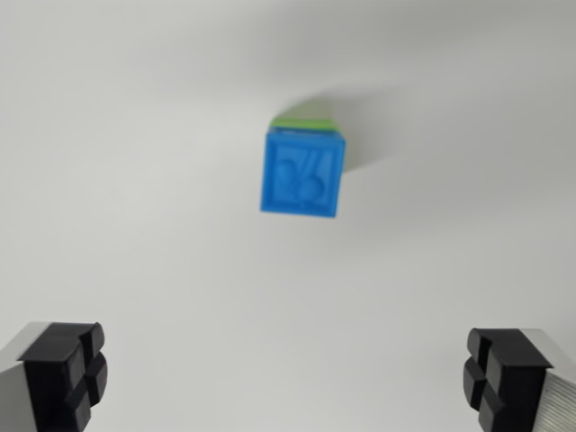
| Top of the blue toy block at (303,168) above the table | 0.108 m |
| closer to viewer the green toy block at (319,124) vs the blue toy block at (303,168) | the blue toy block |
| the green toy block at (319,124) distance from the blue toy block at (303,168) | 0.076 m |
